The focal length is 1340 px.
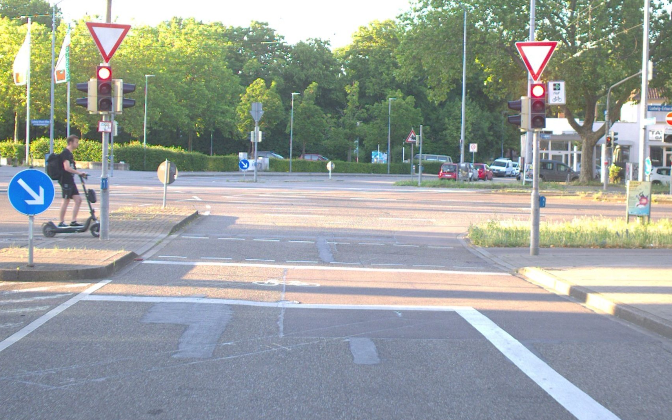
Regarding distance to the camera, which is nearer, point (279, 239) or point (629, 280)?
point (629, 280)

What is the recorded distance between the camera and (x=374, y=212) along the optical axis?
38.0 metres

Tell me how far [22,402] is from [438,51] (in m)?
71.5

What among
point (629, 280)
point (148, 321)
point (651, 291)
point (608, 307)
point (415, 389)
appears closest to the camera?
point (415, 389)

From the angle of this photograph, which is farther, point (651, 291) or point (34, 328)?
point (651, 291)

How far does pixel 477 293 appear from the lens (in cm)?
1727

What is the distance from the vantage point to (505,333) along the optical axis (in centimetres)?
1293

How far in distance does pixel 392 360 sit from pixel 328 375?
3.24ft

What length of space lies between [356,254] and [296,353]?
489 inches

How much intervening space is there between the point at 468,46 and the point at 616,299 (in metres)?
61.4

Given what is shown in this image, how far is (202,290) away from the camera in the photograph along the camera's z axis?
54.2ft

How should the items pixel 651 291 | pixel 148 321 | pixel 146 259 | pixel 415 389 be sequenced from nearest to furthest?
1. pixel 415 389
2. pixel 148 321
3. pixel 651 291
4. pixel 146 259

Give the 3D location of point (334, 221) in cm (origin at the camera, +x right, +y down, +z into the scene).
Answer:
(-2, 29, 3341)

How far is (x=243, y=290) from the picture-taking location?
1661 centimetres

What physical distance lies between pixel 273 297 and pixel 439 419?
296 inches

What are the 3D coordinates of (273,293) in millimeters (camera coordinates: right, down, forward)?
(-761, 1007, 16388)

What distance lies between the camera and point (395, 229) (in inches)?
1228

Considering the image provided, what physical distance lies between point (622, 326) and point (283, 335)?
3720 mm

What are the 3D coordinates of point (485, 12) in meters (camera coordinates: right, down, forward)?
(8.26, -10.81, 73.93)

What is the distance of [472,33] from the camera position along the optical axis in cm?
7664

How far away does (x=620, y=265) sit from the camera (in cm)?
2200

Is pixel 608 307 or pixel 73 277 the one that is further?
pixel 73 277

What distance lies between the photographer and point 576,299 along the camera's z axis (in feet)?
55.8
